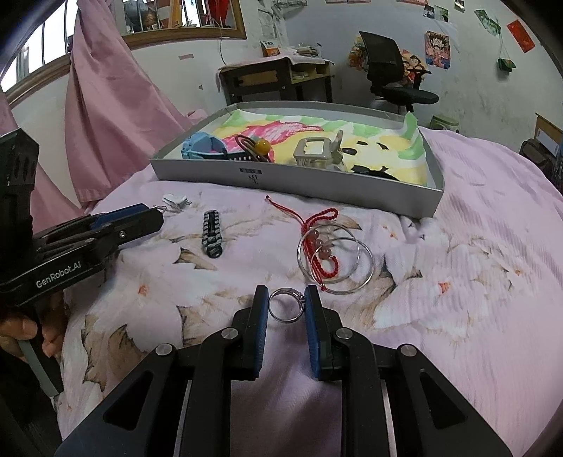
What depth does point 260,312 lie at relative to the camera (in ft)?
0.307

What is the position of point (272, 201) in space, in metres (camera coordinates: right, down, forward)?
(-0.009, -0.030, 0.186)

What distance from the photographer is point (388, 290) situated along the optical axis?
12.1 cm

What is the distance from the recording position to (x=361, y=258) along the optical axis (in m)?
0.145

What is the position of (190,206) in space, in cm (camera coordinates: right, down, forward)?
(-9.0, -3.0, 19.6)

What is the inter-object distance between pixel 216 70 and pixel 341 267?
1.213 meters

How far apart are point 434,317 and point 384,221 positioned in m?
0.088

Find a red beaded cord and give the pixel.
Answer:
(318, 243)

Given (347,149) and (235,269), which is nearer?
(235,269)

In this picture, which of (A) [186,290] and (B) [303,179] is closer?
(A) [186,290]

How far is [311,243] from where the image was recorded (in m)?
0.161

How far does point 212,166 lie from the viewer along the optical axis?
211mm

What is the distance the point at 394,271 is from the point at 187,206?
0.617 ft

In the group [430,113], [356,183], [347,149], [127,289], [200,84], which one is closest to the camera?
[127,289]

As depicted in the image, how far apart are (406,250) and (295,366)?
0.334 ft

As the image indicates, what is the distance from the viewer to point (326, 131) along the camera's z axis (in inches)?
12.30

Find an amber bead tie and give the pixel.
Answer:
(262, 145)

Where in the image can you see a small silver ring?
(287,305)

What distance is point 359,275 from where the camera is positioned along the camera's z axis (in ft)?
0.449

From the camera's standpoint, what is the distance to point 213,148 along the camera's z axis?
27.6 cm

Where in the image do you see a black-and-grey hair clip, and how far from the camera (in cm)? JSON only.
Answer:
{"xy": [212, 233], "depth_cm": 16.3}
